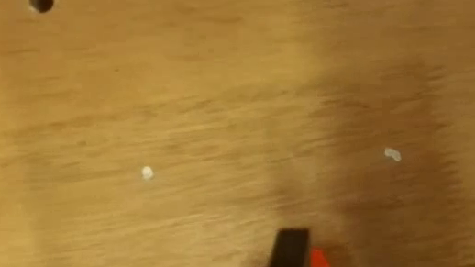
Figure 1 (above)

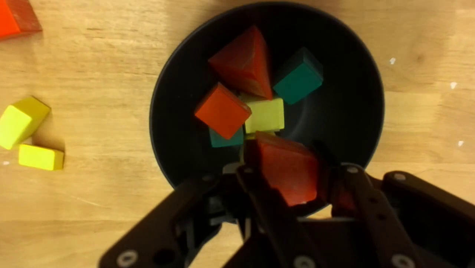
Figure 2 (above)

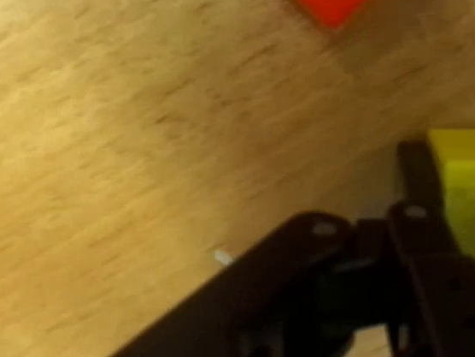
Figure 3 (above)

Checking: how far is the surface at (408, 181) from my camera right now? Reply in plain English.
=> Estimated at 14.0 cm.
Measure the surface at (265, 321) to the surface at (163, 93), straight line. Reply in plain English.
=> About 8.0 cm.
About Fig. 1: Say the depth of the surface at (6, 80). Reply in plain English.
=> I'd say 25.0 cm.
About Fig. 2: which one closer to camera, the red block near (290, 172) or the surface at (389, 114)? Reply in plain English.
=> I'd say the red block near (290, 172).
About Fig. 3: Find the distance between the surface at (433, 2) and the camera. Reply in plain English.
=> 14.8 cm or so.
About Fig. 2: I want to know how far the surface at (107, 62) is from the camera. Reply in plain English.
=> Close to 23.1 cm.
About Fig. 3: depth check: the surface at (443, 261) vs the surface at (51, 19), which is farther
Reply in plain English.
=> The surface at (51, 19) is deeper.
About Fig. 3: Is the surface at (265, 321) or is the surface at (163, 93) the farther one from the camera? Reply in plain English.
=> The surface at (163, 93).
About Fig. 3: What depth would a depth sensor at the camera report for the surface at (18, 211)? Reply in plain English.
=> Estimated at 17.8 cm.
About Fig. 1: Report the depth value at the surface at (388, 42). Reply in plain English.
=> The depth is 22.1 cm.
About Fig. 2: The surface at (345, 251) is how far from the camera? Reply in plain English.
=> About 8.2 cm.
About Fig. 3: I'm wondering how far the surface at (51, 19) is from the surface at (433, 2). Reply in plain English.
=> Straight line: 9.2 cm.
